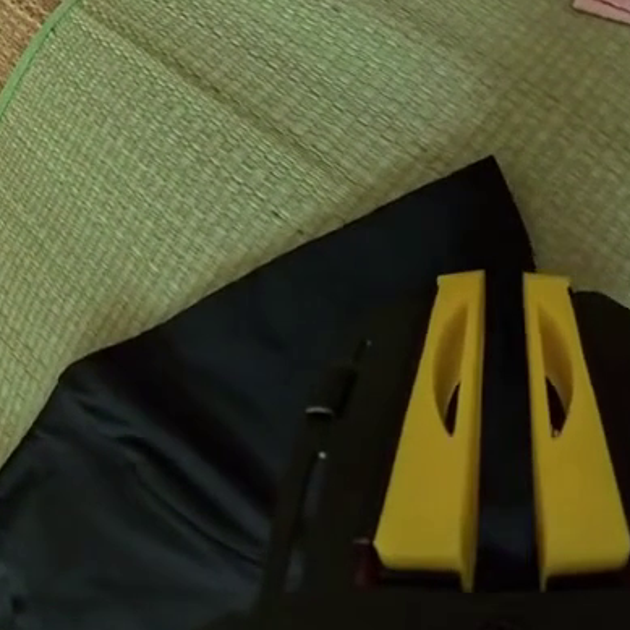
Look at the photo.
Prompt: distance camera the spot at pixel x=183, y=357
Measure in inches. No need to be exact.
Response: 11 inches.

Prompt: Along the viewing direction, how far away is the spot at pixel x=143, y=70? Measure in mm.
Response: 319 millimeters.

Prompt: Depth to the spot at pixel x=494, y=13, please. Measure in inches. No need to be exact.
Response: 10 inches.

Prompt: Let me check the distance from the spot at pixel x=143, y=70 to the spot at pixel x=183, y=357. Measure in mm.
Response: 212 millimeters.

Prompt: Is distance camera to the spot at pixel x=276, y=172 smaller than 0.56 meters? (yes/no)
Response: Yes.

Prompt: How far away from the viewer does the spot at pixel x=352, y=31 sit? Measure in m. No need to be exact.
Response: 0.28 meters.

